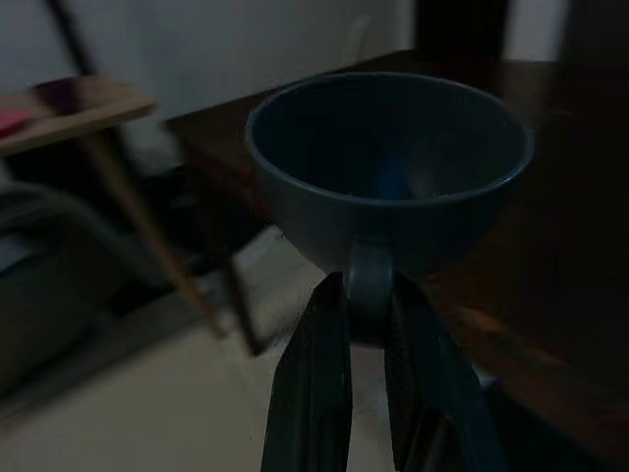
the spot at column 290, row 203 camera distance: 11 cm
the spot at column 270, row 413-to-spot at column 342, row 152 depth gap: 10 cm
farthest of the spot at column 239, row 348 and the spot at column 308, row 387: the spot at column 239, row 348
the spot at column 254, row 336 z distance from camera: 108 cm
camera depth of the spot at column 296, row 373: 7 cm
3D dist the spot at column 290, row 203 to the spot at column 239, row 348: 111 cm
